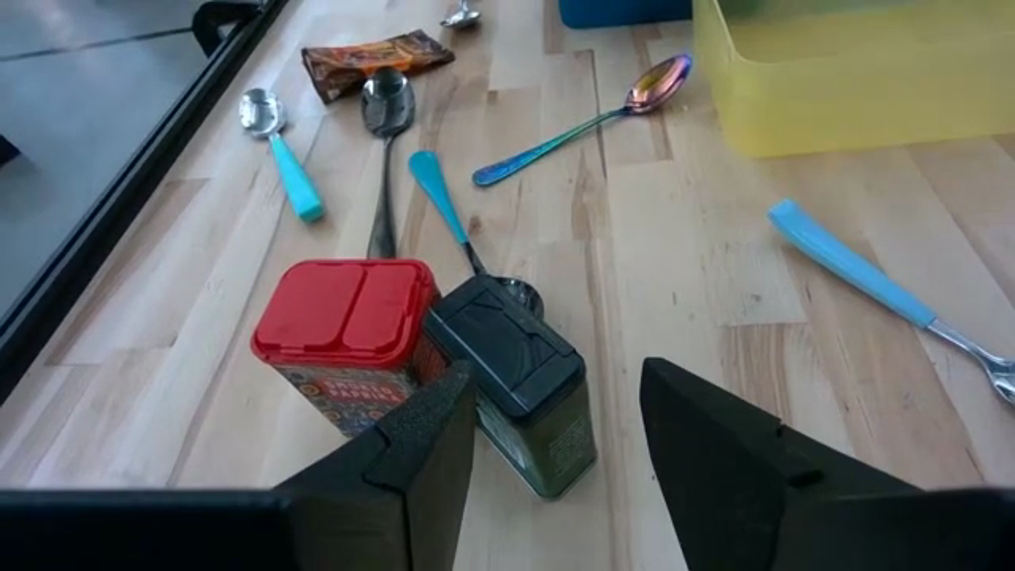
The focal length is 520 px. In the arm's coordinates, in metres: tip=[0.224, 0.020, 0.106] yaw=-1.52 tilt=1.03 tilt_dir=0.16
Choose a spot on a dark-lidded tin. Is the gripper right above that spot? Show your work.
Dark-lidded tin: pixel (484, 330)
Where the gripper would land: (593, 527)
Offset right in the image ≈ -0.027 m
Offset up in the image ≈ 0.043 m
Image right, in the arm's axes = (cos(yaw), sin(yaw)) = (cos(-1.52), sin(-1.52)) = (0.051, -0.999)
Image up, in the arm's axes = (-sin(yaw), cos(yaw)) = (0.999, 0.051)
Move = offset right × image right + offset up × image up = -0.027 × (0.051, -0.999) + 0.043 × (0.999, 0.051) = (0.042, 0.029) m
Goal = tip + move = (0.224, 0.020) + (0.042, 0.029) = (0.266, 0.049) m
Length of the move = √(0.042² + 0.029²) = 0.051 m
Lined up (within 0.02 m)? 0.051 ≥ 0.02, so no
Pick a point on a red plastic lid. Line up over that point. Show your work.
Red plastic lid: pixel (346, 306)
Where the gripper would land: (593, 527)
Offset right in the image ≈ -0.080 m
Offset up in the image ≈ 0.060 m
Image right, in the arm's axes = (cos(yaw), sin(yaw)) = (cos(-1.52), sin(-1.52)) = (0.051, -0.999)
Image up, in the arm's axes = (-sin(yaw), cos(yaw)) = (0.999, 0.051)
Move = offset right × image right + offset up × image up = -0.080 × (0.051, -0.999) + 0.060 × (0.999, 0.051) = (0.056, 0.083) m
Goal = tip + move = (0.224, 0.020) + (0.056, 0.083) = (0.280, 0.103) m
Length of the move = √(0.056² + 0.083²) = 0.100 m
Lined up already (within 0.02 m)? 0.100 ≥ 0.02, so no
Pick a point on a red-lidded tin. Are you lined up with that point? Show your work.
Red-lidded tin: pixel (340, 338)
Where the gripper would land: (593, 527)
Offset right in the image ≈ -0.080 m
Offset up in the image ≈ 0.047 m
Image right, in the arm's axes = (cos(yaw), sin(yaw)) = (cos(-1.52), sin(-1.52)) = (0.051, -0.999)
Image up, in the arm's axes = (-sin(yaw), cos(yaw)) = (0.999, 0.051)
Move = offset right × image right + offset up × image up = -0.080 × (0.051, -0.999) + 0.047 × (0.999, 0.051) = (0.043, 0.082) m
Goal = tip + move = (0.224, 0.020) + (0.043, 0.082) = (0.267, 0.102) m
Length of the move = √(0.043² + 0.082²) = 0.093 m
Lined up (within 0.02 m)? 0.093 ≥ 0.02, so no
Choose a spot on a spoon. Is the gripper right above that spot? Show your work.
Spoon: pixel (660, 81)
Where the gripper would land: (593, 527)
Offset right in the image ≈ 0.075 m
Offset up in the image ≈ 0.283 m
Image right, in the arm's axes = (cos(yaw), sin(yaw)) = (cos(-1.52), sin(-1.52)) = (0.051, -0.999)
Image up, in the arm's axes = (-sin(yaw), cos(yaw)) = (0.999, 0.051)
Move = offset right × image right + offset up × image up = 0.075 × (0.051, -0.999) + 0.283 × (0.999, 0.051) = (0.287, -0.060) m
Goal = tip + move = (0.224, 0.020) + (0.287, -0.060) = (0.511, -0.040) m
Length of the move = √(0.287² + (-0.060)²) = 0.293 m
Lined up (within 0.02 m)? 0.293 ≥ 0.02, so no
